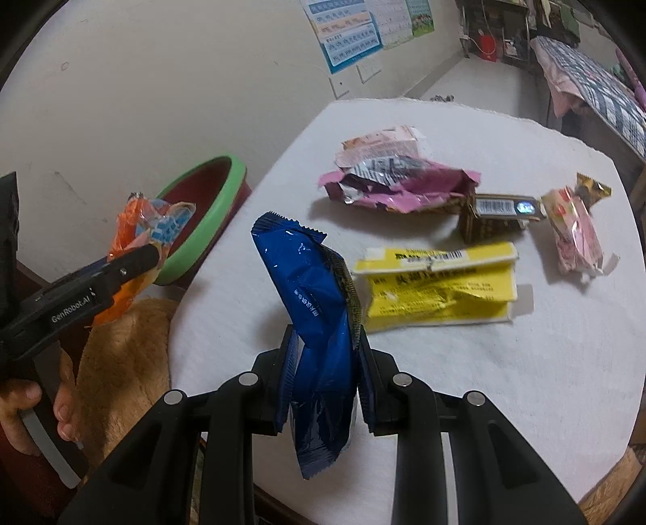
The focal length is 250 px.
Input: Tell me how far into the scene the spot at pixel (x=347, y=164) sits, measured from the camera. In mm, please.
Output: 247 mm
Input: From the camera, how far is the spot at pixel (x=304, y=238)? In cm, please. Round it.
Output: 10 cm
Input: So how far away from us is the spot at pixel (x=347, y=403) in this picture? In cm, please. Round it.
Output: 9 cm
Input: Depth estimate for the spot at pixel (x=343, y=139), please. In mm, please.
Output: 315 mm
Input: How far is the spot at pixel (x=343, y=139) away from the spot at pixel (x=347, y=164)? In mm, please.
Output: 100 mm
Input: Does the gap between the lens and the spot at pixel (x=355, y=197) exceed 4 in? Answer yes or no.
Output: yes
